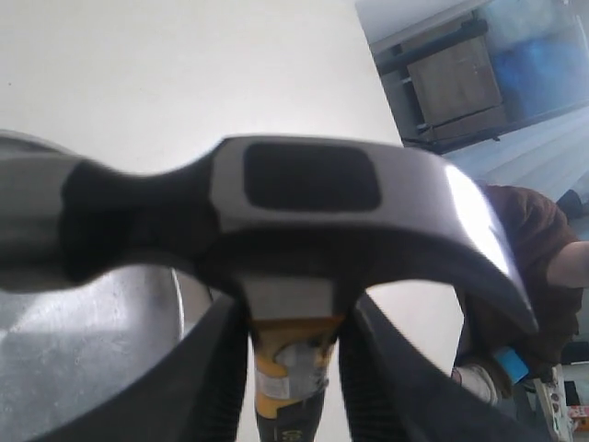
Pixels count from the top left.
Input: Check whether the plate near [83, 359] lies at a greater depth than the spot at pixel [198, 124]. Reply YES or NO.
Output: NO.
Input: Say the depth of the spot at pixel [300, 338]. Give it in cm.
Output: About 9.3 centimetres.
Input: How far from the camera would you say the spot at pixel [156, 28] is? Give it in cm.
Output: About 38.9 centimetres.
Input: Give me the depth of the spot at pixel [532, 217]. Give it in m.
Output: About 1.154 metres.
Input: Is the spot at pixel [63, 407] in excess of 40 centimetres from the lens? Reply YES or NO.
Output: NO.
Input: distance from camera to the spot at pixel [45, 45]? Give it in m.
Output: About 0.292 metres.
